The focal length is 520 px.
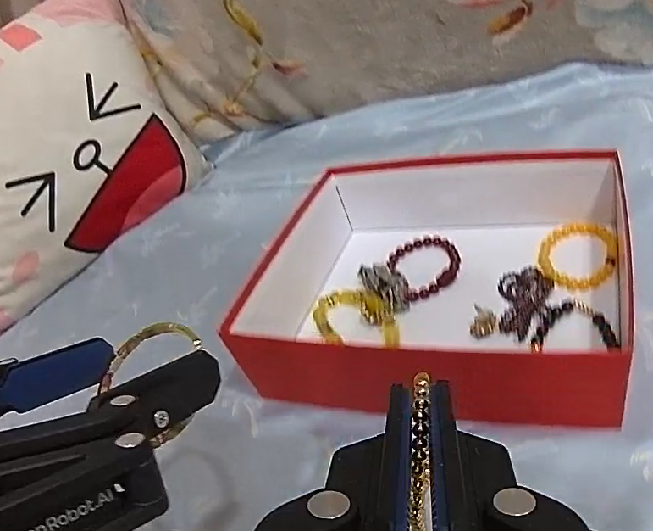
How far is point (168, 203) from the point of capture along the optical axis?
64.7 cm

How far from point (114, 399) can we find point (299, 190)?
41.0 cm

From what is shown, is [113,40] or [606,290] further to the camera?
[113,40]

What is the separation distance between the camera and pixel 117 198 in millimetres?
596

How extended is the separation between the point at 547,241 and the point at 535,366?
0.530ft

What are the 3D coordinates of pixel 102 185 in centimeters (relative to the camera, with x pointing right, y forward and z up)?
(-26.9, 57.9, 9.3)

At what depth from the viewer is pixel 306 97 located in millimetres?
620

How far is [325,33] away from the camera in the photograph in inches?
21.31

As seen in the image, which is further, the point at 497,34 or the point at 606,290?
the point at 497,34

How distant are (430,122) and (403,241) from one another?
6.68 inches

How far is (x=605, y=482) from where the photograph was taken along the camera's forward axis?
0.702 ft

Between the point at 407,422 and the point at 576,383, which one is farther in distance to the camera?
the point at 576,383

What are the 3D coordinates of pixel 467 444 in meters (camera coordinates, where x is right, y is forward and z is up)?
(0.026, 0.095, -0.035)

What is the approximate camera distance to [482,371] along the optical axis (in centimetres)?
23.7

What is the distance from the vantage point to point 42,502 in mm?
94

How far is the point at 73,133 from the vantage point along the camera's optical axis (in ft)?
1.809

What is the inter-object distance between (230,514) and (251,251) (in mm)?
266

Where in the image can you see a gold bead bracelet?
(418, 466)
